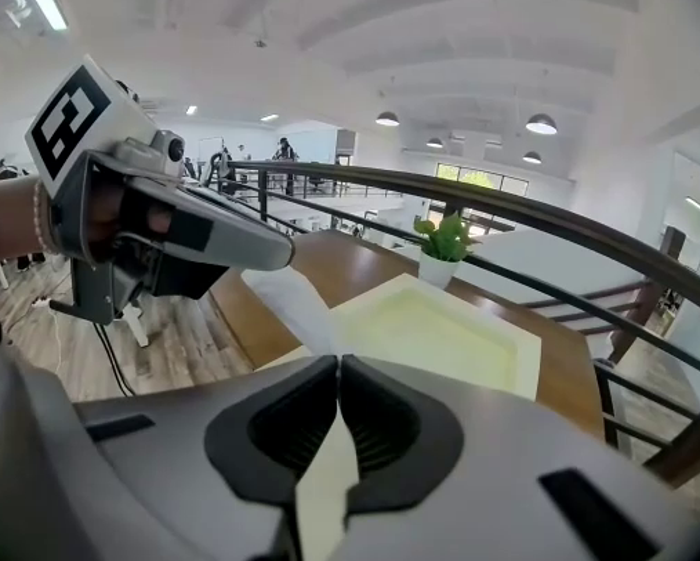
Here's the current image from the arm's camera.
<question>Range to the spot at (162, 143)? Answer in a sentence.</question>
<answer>The spot at (162, 143) is at a depth of 3.8 in.</answer>
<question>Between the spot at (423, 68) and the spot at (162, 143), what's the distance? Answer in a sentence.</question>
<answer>The vector from the spot at (423, 68) to the spot at (162, 143) has a length of 200.3 in.</answer>
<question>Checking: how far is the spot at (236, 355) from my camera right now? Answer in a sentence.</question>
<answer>In camera coordinates, the spot at (236, 355) has a depth of 11.9 in.</answer>
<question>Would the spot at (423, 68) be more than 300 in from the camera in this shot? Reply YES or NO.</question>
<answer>NO</answer>
